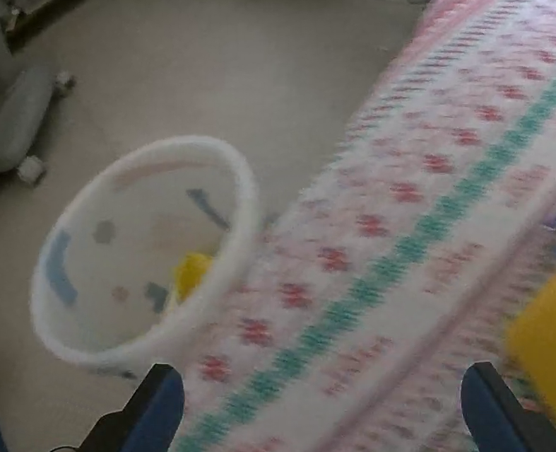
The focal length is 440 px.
Depth reading at the spot at pixel (156, 126)? Measure in centimeters.
80.2
depth of the spot at pixel (521, 305)
Measure in centimeters.
18.7
Check which of the spot at pixel (54, 14) and the spot at pixel (114, 158) is farther from the camera.
spot at pixel (54, 14)
Is it the case that the spot at pixel (484, 278) lies farther from the camera than the spot at pixel (343, 245)? True or false?
false
Give me the range from the camera to the spot at pixel (174, 247). Measure in centimeters.
40.2
